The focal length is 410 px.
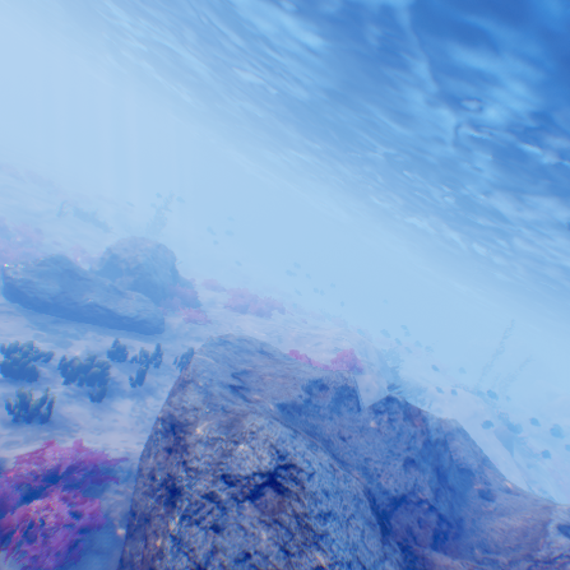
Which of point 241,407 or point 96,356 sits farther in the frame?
point 96,356

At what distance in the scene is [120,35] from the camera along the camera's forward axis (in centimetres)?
3343

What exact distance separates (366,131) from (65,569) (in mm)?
20956

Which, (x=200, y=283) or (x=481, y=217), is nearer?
(x=481, y=217)

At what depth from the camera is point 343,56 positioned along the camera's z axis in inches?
618

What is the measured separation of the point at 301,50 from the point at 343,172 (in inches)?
647

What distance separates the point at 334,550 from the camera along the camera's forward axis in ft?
15.9

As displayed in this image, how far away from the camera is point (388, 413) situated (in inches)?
337

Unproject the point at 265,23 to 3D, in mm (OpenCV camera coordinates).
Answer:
(-581, -9897, 17082)

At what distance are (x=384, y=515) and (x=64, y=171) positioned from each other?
54.5 metres

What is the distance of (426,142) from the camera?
1820 cm

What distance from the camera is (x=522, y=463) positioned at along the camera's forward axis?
2176cm

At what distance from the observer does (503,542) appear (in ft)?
22.6

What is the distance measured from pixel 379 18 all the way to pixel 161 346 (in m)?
12.6

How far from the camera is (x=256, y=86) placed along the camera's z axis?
25.3 metres

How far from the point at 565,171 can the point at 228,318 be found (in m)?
15.1

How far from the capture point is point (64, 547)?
5973mm

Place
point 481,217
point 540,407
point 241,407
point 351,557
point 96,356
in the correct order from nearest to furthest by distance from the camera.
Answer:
1. point 351,557
2. point 241,407
3. point 96,356
4. point 481,217
5. point 540,407

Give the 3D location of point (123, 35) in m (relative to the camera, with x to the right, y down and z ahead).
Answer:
(-11.26, -17.58, 32.95)

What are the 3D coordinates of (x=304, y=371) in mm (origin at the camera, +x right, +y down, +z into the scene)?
(489, 2092, 9505)

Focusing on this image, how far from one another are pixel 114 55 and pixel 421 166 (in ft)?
114

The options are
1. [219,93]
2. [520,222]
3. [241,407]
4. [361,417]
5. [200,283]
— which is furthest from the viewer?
[219,93]

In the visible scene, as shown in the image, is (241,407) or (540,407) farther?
(540,407)
